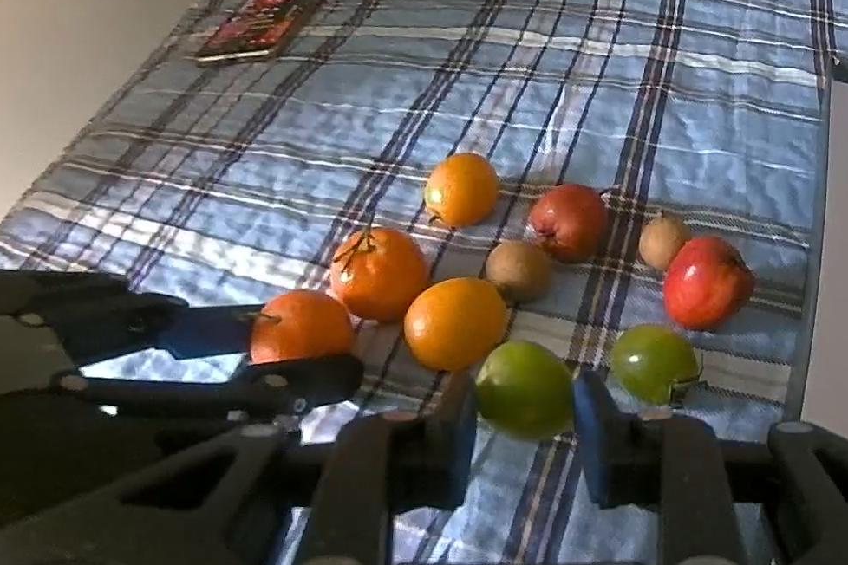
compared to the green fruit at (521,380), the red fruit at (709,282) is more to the right in this shot.
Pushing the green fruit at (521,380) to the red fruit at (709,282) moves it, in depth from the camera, farther
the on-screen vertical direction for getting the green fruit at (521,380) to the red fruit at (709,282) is up
